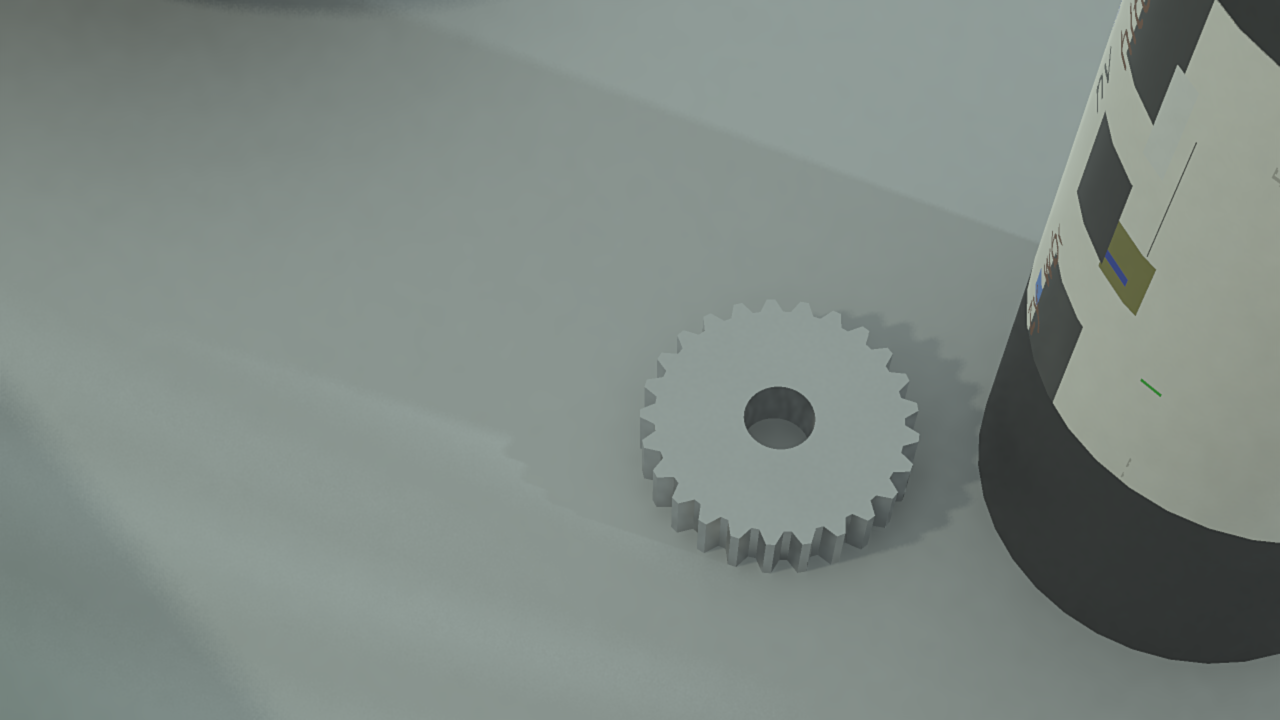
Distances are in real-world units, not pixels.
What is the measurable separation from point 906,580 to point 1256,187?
0.102 m

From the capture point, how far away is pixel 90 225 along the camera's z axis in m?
0.291

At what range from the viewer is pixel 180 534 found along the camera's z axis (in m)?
0.263

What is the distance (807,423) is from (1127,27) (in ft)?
0.315

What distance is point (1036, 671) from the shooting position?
0.830ft

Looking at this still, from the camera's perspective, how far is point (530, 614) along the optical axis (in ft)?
0.844

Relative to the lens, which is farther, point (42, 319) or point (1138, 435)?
point (42, 319)

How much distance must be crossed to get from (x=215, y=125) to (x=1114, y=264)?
0.528 ft

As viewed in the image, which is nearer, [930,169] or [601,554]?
[601,554]

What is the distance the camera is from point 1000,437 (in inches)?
9.97

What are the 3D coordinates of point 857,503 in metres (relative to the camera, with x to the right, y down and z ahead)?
(0.030, 0.020, 0.255)

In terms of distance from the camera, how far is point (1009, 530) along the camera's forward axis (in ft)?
0.848

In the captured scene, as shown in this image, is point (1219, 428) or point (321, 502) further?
point (321, 502)

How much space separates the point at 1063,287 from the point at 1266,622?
2.35 inches

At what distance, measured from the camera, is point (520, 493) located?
0.267 meters

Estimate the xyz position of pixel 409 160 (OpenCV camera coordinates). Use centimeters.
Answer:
(-3.8, -3.3, 29.7)

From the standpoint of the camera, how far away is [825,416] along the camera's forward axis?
0.262 meters
